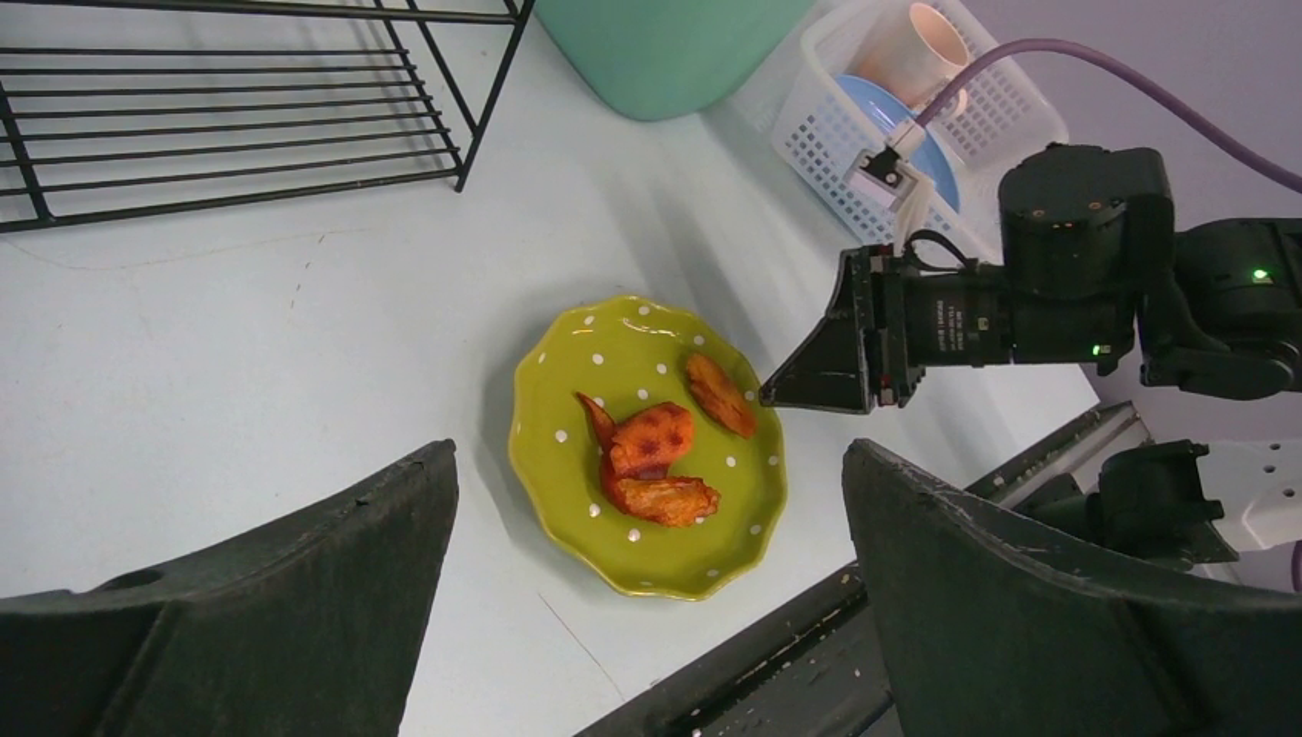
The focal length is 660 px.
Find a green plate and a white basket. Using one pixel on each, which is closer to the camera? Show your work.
Green plate: at (616, 346), depth ~ 44.1 cm
White basket: at (1006, 126), depth ~ 76.2 cm
Compare the depths: 44.1 < 76.2
Answer: green plate
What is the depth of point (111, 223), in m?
0.332
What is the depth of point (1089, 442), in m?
0.689
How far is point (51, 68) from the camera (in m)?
0.348
